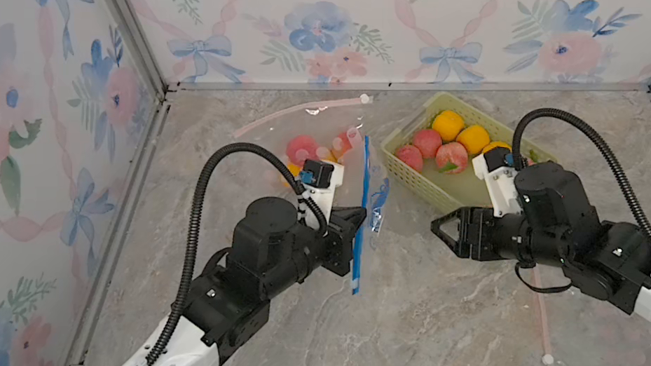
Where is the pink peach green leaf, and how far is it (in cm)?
(448, 155), 102.9 cm
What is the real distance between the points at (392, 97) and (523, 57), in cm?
31.6
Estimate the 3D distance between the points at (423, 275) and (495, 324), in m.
0.145
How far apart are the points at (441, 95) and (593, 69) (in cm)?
40.7
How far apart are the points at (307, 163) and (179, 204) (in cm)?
49.5
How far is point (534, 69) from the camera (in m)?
1.231
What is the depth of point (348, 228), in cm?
65.5
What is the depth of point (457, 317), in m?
0.889
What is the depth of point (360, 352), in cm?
85.4
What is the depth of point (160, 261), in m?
0.952
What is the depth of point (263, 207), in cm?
58.1
